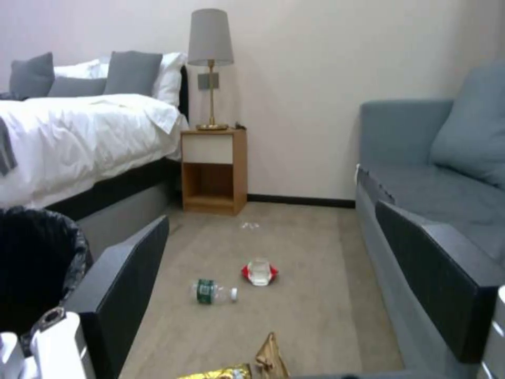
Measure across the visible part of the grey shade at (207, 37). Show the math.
Real size ≈ 26.0 cm
Edge pixels: (190, 37), (230, 37)
Size in pixels = 230 - 190 = 40 px
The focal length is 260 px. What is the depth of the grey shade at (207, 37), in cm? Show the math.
Distance from the camera = focal length * real size / size in pixels = 260 * 26.0 / 40 = 169.0 cm
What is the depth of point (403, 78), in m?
1.708
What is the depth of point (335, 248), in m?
1.353
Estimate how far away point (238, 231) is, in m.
1.556
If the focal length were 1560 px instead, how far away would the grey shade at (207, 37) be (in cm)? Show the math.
Distance from the camera = focal length * real size / size in pixels = 1560 * 26.0 / 40 = 1014.0 cm
